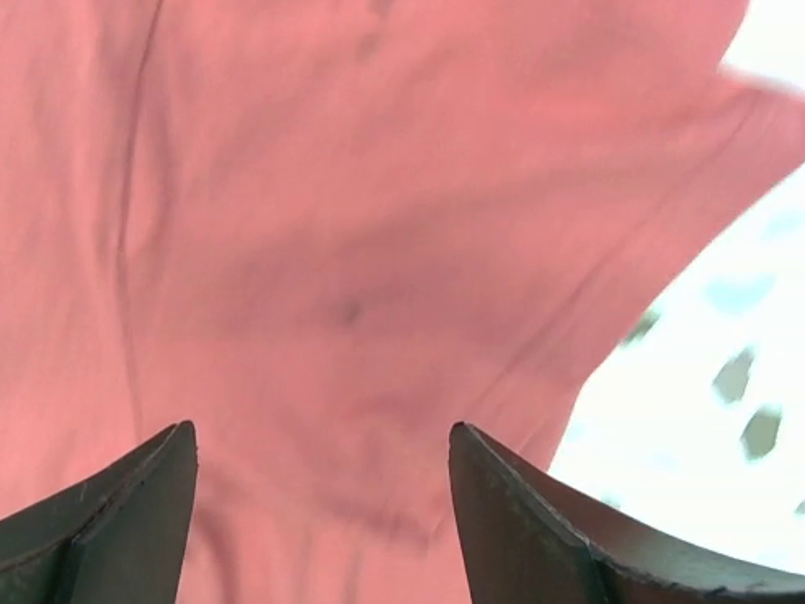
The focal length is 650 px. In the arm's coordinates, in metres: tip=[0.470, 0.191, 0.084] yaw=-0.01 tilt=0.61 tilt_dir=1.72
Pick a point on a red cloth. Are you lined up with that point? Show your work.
Red cloth: pixel (325, 211)
Where the gripper would land if it went straight down: (345, 357)
Gap right in the image ≈ -0.006 m
Gap up in the image ≈ 0.048 m
Image right, in the arm's axes = (cos(yaw), sin(yaw)) = (cos(-0.01), sin(-0.01)) = (1.000, -0.010)
Image up, in the arm's axes = (-sin(yaw), cos(yaw)) = (0.010, 1.000)
Move = gap right × image right + gap up × image up = -0.006 × (1.000, -0.010) + 0.048 × (0.010, 1.000) = (-0.006, 0.048) m
Target = tip + move = (0.470, 0.191) + (-0.006, 0.048) = (0.464, 0.239) m
Distance to move = √((-0.006)² + 0.048²) = 0.048 m
Lined up (within 0.02 m)? 0.048 ≥ 0.02, so no
